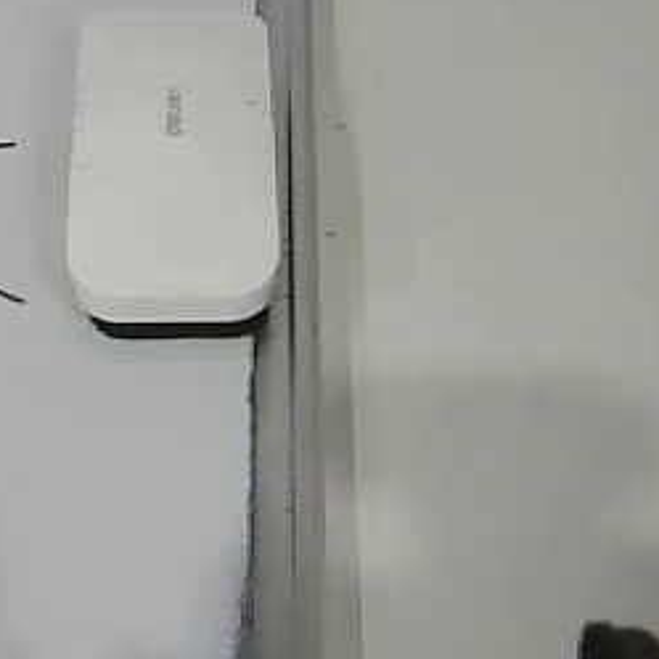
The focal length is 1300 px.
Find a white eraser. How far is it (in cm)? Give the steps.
Position in the image: (170, 175)
Edge pixels: (72, 168), (273, 168)
Apparent span = 273 − 72 = 201 px
Physical span ≈ 5.9 cm
Distance = focal length × physical span ÷ apparent span = 1300 × 5.9 ÷ 201 = 38.2 cm
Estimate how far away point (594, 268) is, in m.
0.421
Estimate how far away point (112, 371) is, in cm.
37.7
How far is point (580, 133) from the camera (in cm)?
45.8
